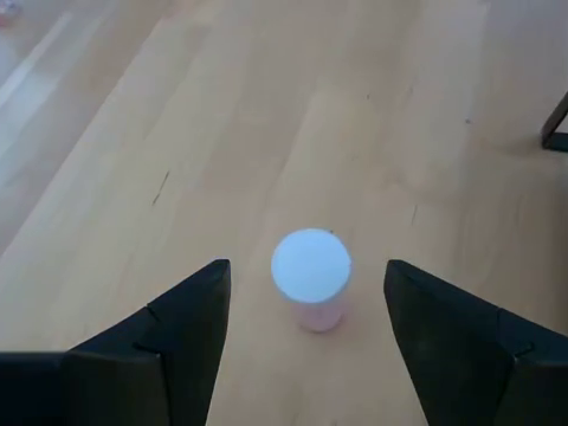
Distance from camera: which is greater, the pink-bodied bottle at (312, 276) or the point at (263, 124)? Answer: point at (263, 124)
